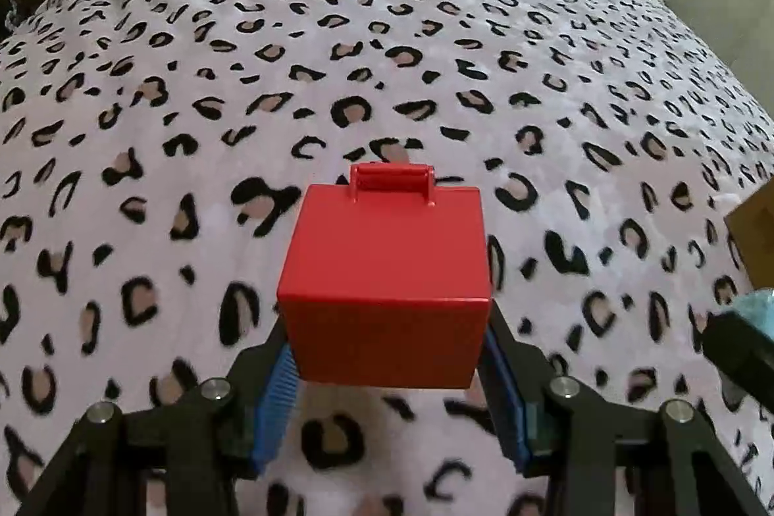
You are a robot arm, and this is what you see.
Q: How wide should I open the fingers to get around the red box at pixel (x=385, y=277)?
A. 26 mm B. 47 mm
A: B
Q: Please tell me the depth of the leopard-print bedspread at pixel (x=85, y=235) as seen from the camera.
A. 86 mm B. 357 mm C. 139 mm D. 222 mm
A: D
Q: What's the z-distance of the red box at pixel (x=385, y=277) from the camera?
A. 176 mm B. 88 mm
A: B
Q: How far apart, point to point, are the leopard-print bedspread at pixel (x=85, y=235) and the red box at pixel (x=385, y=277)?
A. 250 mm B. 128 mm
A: A
